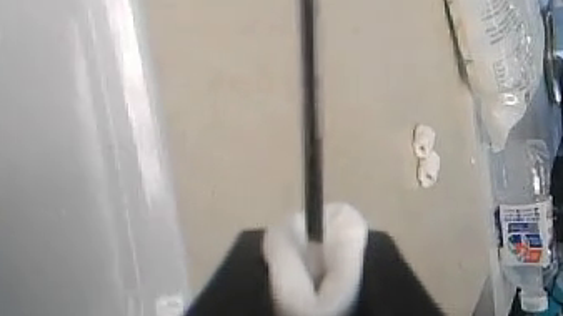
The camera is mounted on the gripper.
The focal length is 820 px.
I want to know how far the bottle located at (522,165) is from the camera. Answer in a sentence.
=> The bottle located at (522,165) is at a depth of 92.6 cm.
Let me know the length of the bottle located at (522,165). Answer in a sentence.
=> The longest measurement of the bottle located at (522,165) is around 20.4 cm.
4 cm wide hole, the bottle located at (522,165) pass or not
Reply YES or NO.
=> NO
